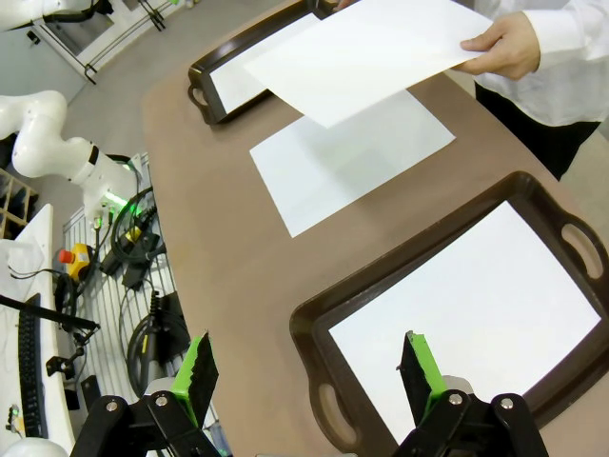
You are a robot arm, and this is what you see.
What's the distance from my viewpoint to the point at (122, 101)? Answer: 107.7 in
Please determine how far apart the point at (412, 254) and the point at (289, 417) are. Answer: 10.5 in
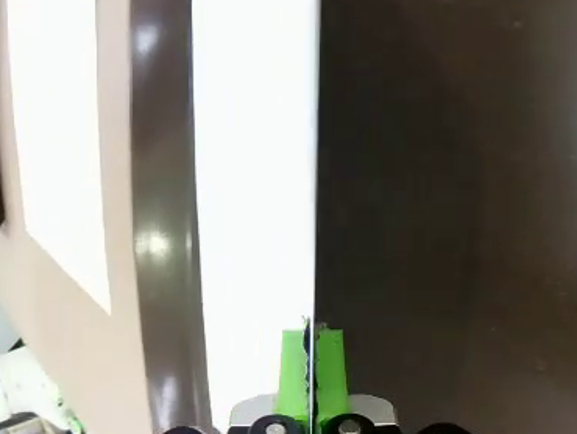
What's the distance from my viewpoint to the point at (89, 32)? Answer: 14.1 in
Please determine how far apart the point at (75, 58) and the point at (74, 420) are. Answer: 31.6 in
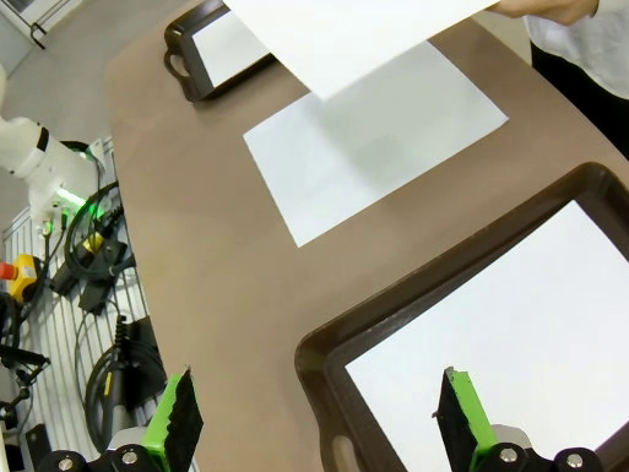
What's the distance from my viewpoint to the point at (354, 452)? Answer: 15.4 in
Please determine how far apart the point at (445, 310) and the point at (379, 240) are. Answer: 4.3 in
